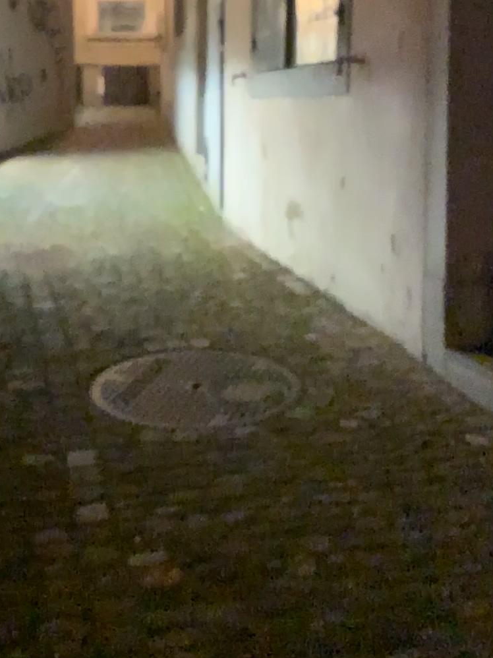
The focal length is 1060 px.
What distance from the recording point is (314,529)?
2.66 m

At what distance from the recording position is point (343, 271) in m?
4.47

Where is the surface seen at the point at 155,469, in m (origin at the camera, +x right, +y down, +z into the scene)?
(-0.25, 0.39, 2.98)

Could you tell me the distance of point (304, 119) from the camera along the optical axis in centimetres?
486

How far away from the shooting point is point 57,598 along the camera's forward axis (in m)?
2.35

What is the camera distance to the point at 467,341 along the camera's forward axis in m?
3.75

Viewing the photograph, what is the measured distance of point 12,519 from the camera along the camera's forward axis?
269 centimetres

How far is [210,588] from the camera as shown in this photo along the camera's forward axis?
2403mm

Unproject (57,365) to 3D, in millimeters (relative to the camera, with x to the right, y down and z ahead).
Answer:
(-672, 131, 3761)

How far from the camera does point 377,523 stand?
2.69m

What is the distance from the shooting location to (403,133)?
12.4 ft

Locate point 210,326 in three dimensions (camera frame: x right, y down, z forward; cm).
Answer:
(-14, -1, 422)
